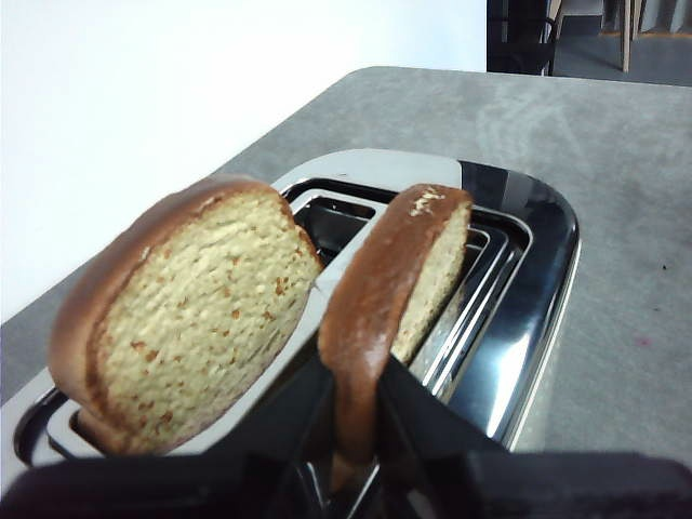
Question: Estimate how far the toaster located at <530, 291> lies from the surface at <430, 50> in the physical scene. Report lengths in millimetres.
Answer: 1087 millimetres

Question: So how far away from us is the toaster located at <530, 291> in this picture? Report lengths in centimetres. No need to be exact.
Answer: 17 centimetres

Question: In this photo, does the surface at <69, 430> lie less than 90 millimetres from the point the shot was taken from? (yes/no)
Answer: No

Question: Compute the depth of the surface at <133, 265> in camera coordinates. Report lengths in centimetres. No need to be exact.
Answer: 15 centimetres

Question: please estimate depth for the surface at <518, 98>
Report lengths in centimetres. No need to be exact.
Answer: 69 centimetres

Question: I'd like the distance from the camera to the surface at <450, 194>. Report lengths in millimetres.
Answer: 140 millimetres

